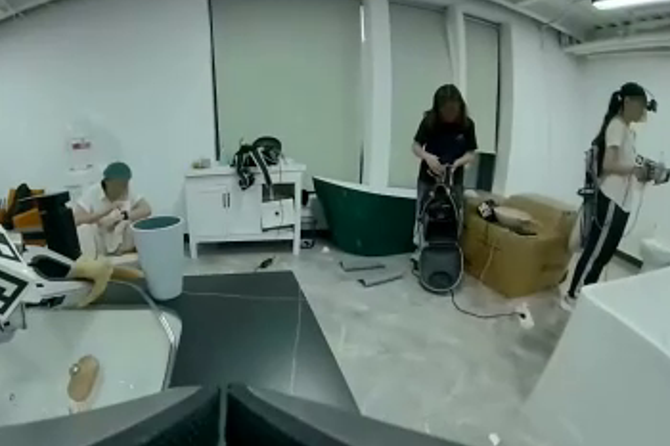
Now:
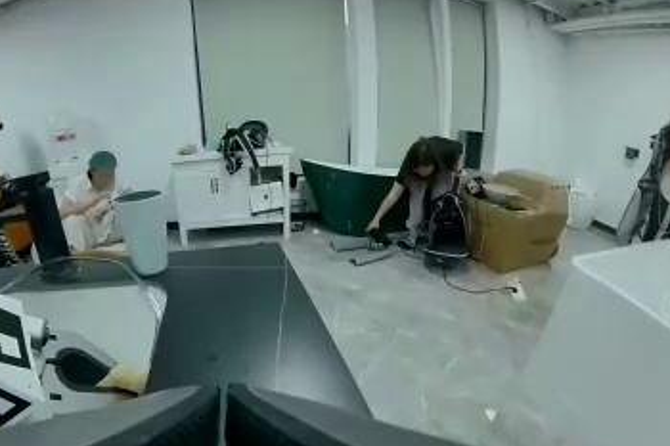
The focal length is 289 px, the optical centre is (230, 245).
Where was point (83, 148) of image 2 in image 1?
[98, 157]
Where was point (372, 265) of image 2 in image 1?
[381, 286]
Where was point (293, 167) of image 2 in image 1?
[305, 184]
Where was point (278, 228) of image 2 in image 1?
[288, 245]
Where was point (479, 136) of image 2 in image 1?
[491, 158]
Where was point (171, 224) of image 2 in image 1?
[183, 239]
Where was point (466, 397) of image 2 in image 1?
[470, 423]
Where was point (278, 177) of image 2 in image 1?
[290, 194]
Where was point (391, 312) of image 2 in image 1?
[398, 335]
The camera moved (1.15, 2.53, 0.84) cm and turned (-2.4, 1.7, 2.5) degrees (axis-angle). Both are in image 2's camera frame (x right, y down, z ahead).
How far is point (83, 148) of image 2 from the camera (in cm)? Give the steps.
Match in image 1: (98, 157)
Lens distortion: too large to triangulate
Depth by eye ≈ 262.9 cm
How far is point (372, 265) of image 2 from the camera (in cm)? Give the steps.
Match in image 1: (381, 286)
Lens distortion: too large to triangulate
Depth by eye ≈ 201.1 cm
